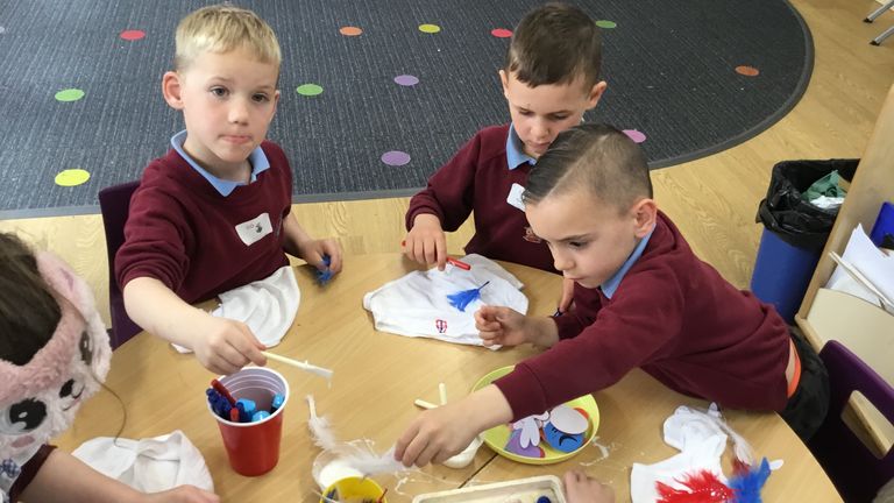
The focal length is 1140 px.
How broad is the yellow plastic tray at (550, 452)?
About 0.16 m across.
What's the red plastic cup's width?
My estimate is 0.08 m.
Whats the length of the blue recycling bin at (793, 232)
Estimated 0.33 m.
The wooden craft stick at (300, 365) — how wide is it in reality?
roughly 0.01 m
For the white feather at (320, 429), is its width over 0.056 m?
No
